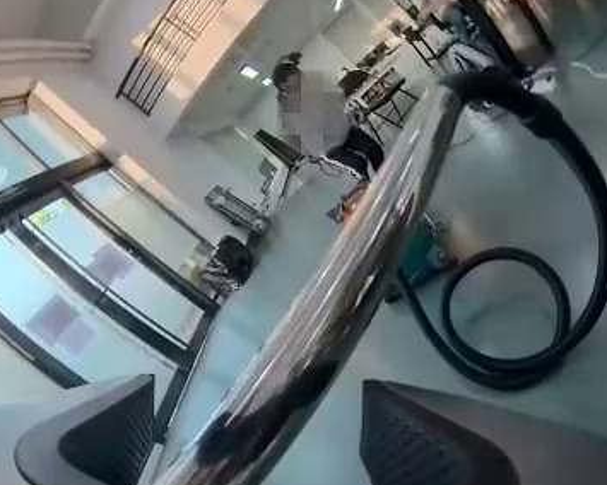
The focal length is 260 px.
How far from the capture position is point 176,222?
3516mm

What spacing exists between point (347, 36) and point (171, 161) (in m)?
6.524

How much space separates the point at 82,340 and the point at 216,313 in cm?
160.1

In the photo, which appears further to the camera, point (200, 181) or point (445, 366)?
point (200, 181)

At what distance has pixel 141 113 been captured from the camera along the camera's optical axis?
3919 millimetres

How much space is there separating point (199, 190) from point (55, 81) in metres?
3.160

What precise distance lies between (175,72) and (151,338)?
4.087 m

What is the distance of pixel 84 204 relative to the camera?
2.366 meters

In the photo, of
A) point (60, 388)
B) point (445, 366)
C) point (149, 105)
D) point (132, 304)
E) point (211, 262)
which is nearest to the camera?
point (445, 366)

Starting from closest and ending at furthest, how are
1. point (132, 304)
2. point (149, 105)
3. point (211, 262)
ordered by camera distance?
point (132, 304) < point (211, 262) < point (149, 105)

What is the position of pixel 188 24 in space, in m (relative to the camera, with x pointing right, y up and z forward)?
(-1.700, 3.606, 3.231)

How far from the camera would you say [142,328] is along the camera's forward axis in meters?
2.184

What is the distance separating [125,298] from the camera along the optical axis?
223.5cm

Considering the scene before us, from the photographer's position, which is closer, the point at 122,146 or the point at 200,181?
the point at 122,146

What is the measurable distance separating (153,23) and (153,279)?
14.116ft

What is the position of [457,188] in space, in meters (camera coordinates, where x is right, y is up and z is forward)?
(0.850, 0.295, 1.349)

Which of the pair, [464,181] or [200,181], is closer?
[464,181]

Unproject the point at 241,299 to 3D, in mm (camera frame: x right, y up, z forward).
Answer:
(-680, -644, 2785)

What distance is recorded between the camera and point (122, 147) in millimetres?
3078

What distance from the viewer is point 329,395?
1.030m

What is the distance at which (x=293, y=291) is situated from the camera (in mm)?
2018

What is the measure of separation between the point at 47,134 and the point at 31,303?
9.149 ft

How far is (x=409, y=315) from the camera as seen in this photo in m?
1.044
